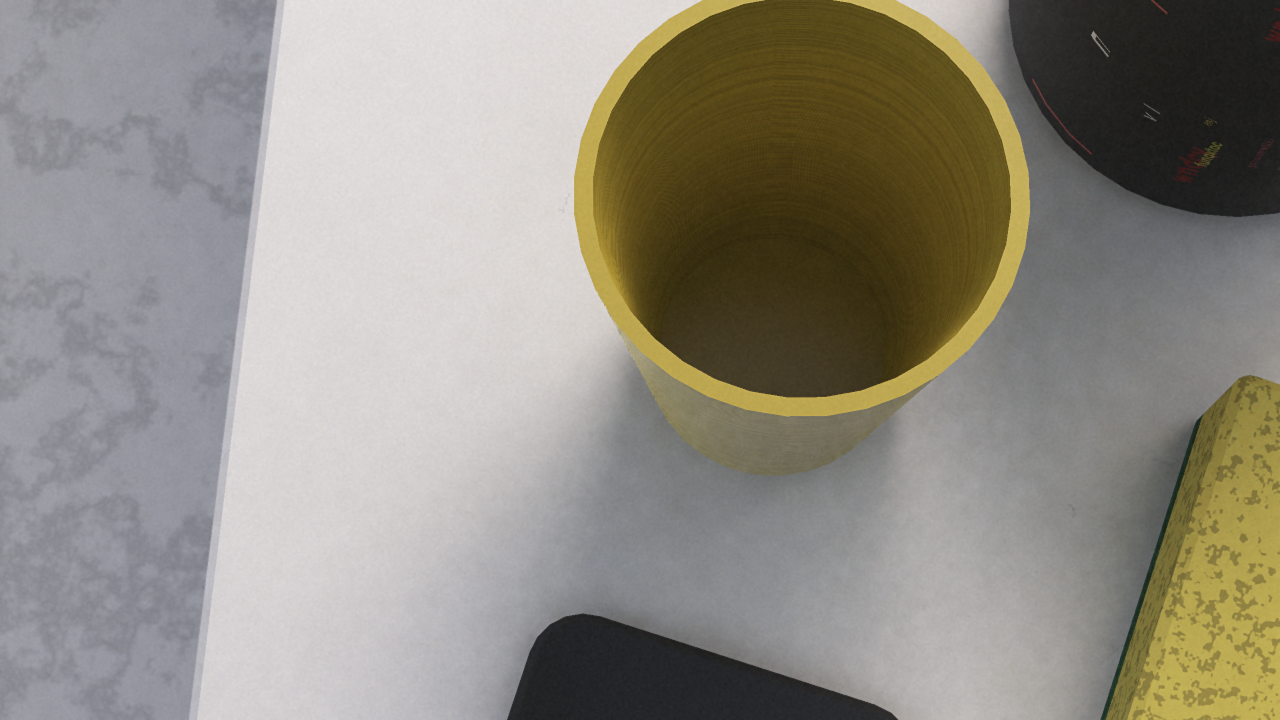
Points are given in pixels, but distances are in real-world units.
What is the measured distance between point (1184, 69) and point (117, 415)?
3.003ft

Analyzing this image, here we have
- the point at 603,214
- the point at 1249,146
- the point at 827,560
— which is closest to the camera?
the point at 603,214

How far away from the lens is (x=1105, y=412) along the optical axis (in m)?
0.496

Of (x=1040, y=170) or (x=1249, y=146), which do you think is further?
(x=1040, y=170)

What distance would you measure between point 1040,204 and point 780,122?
3.19 inches

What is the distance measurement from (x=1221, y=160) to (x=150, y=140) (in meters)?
0.919

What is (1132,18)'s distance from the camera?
43.4 centimetres

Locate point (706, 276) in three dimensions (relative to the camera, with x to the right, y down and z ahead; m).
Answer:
(0.013, -0.017, 0.499)

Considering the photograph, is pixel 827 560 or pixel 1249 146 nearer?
pixel 1249 146

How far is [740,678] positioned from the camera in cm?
47.6

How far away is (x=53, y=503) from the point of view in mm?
1263

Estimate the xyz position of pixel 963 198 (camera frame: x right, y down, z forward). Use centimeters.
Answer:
(5.5, -2.7, 42.5)

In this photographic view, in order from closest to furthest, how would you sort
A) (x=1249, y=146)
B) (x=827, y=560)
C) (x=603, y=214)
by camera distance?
1. (x=603, y=214)
2. (x=1249, y=146)
3. (x=827, y=560)

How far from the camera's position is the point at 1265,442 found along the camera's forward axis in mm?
457

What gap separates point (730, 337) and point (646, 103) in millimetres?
92

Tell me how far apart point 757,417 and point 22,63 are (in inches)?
39.29

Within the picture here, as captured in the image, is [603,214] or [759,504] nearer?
[603,214]

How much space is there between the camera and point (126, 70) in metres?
1.316

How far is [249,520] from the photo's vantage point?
1.616 feet

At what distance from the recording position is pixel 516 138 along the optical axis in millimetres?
511

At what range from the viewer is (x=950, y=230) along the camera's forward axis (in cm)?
43.6

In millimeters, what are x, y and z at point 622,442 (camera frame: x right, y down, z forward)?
(-3, 16, 496)

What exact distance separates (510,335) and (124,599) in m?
0.795
